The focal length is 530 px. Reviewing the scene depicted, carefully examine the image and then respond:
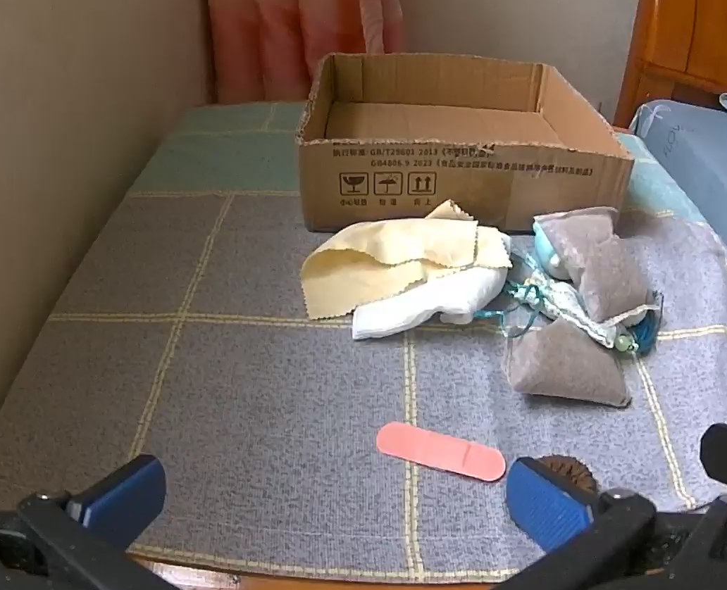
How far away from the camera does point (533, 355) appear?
0.919ft

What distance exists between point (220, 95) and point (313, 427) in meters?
0.729

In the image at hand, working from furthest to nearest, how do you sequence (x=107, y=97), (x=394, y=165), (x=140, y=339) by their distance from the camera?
1. (x=107, y=97)
2. (x=394, y=165)
3. (x=140, y=339)

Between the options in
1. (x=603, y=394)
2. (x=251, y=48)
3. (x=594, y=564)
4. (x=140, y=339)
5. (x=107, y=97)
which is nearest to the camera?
(x=594, y=564)

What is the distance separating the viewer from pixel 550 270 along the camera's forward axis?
0.364m

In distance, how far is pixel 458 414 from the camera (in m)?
0.282

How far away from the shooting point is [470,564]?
8.46 inches

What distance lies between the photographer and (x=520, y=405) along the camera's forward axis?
286 mm

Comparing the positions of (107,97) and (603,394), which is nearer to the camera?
(603,394)

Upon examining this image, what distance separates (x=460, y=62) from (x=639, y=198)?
0.246 metres

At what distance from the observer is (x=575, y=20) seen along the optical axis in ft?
3.684

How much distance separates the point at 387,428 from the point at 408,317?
70mm

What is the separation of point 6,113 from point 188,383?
0.766 ft

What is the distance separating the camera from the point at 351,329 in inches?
12.99

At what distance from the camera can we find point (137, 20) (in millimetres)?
500

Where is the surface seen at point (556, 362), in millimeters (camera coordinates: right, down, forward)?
(108, 36, 278)

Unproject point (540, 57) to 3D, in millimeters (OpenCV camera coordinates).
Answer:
(457, -616, 1199)

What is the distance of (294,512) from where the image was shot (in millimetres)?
235

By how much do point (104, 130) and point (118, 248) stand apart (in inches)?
5.64

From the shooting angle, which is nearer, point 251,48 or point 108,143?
point 108,143

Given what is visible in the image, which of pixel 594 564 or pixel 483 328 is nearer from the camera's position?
pixel 594 564

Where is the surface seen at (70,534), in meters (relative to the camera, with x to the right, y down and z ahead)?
(-0.050, 0.040, 0.072)

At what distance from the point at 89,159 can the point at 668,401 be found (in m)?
0.499
